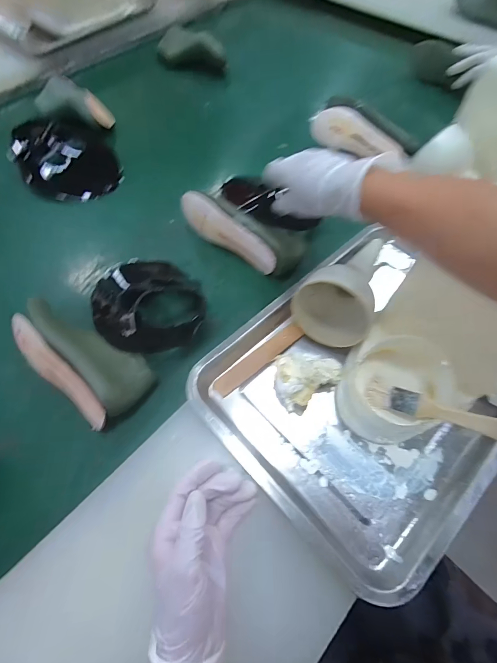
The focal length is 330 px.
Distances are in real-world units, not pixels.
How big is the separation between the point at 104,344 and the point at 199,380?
0.142 metres

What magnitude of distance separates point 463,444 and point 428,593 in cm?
18.5

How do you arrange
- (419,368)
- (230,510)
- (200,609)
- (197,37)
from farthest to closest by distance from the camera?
(197,37) > (419,368) > (230,510) > (200,609)

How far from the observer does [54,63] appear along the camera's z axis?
2.564ft

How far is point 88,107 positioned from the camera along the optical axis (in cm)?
66.1

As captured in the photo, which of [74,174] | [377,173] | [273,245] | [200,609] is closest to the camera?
[200,609]

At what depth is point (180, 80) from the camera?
842mm

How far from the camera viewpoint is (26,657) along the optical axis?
300mm

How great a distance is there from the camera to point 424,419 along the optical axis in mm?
308

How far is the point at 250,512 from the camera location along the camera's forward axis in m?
0.318

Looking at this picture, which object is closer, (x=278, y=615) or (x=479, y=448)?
(x=278, y=615)

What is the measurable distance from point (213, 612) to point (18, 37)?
1174mm

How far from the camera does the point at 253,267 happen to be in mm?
533

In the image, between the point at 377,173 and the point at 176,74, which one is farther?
the point at 176,74

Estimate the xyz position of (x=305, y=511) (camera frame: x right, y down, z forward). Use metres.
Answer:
(0.055, 0.174, 0.322)

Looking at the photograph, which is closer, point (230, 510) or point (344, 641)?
point (230, 510)

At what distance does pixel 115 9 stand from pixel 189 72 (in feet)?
0.751

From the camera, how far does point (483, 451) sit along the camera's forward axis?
1.115 ft

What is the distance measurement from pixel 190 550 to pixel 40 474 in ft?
0.809

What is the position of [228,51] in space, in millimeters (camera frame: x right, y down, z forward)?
(-49, -681, 811)

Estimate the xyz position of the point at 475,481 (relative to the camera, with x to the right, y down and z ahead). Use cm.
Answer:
(22.1, 14.6, 32.5)

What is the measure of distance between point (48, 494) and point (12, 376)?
0.179 meters

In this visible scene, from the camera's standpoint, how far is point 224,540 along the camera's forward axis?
0.306m
